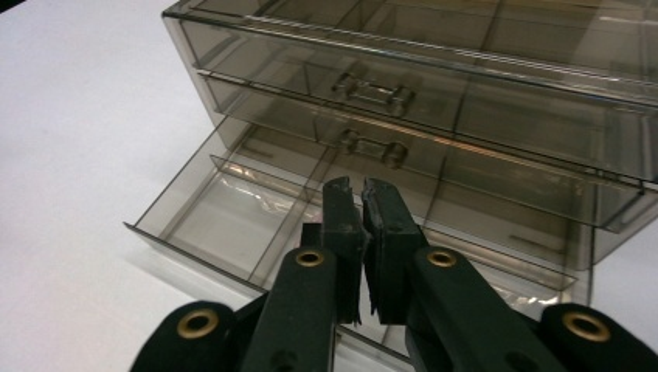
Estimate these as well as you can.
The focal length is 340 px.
distance camera pixel 106,168
(Unit: cm) Digits only. 25.4
Taking pixel 308,276 as the reference, how far behind it is pixel 224,96 in depth in cm? Digits only. 13.9
How far from the camera would you say pixel 194,231 is in cm? Digits only. 21.2
Which is more close to camera, pixel 182,287 or pixel 474,129? pixel 474,129
Depth reading at pixel 216,253 in cm? Digits only. 20.2
